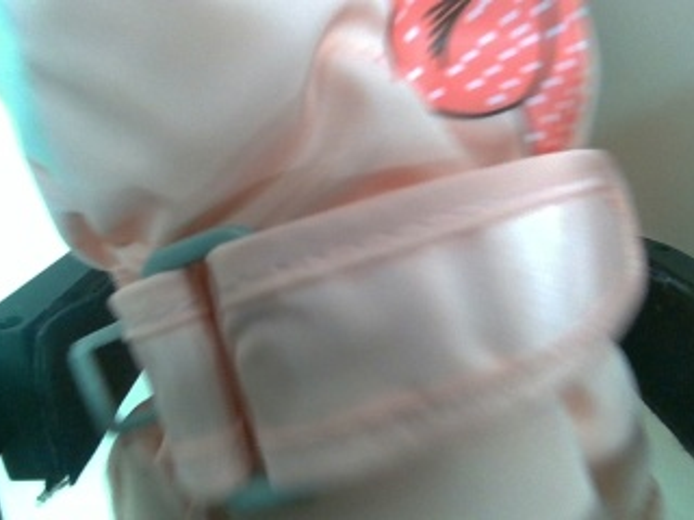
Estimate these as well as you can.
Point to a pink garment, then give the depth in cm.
(367, 326), 3.4 cm
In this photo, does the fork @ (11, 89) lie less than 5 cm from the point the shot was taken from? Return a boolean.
The camera can't see the fork from here.
